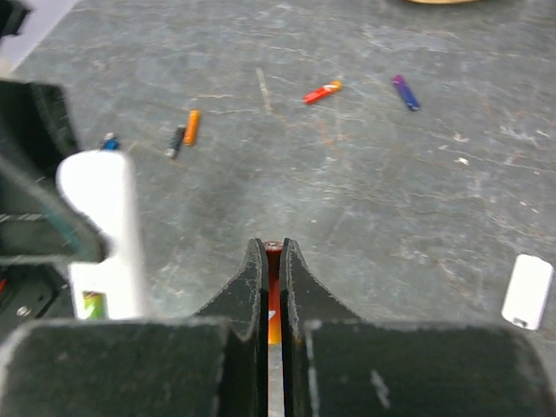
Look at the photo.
Pick the farther one: pixel x=516, y=121 or pixel x=252, y=106.
pixel x=252, y=106

Pick the farther one: pixel x=448, y=193 or pixel x=10, y=243.
pixel x=448, y=193

Pick the farther one: pixel x=175, y=302 or pixel x=59, y=113.
pixel x=175, y=302

How much distance separates the camera from pixel x=548, y=217, in cm?
about 32.7cm

How far off is pixel x=10, y=243 from pixel x=252, y=106, in cm?
about 29.3cm

Let me check the distance from pixel x=548, y=217 to pixel x=175, y=302. I need it in cm.
about 36.0cm

What is the direct line distance between pixel x=59, y=113 and pixel x=448, y=193, in cm?
about 32.5cm

